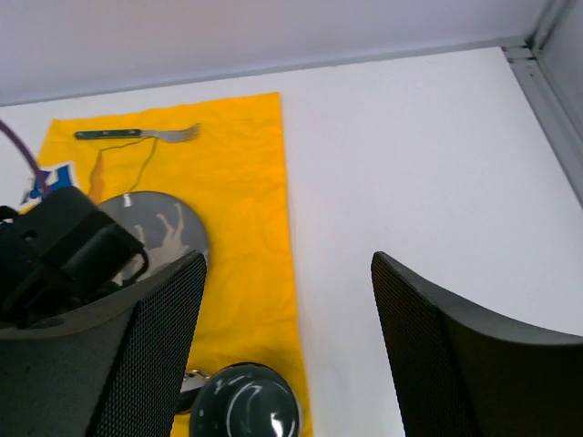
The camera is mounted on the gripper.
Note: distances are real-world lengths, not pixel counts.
What's the length of the vector from the spot at (228, 57) to the spot at (117, 300)? Use a full sentence. -> The spot at (117, 300) lies at a distance from the spot at (228, 57) of about 593 mm.
What is the distance between the camera and the spot at (117, 300)? Use a full sentence. -> The spot at (117, 300) has a depth from the camera of 94 mm.
From this vantage point, how far off is the spot at (40, 243)? Use a full sentence. -> The spot at (40, 243) has a depth from the camera of 218 mm.
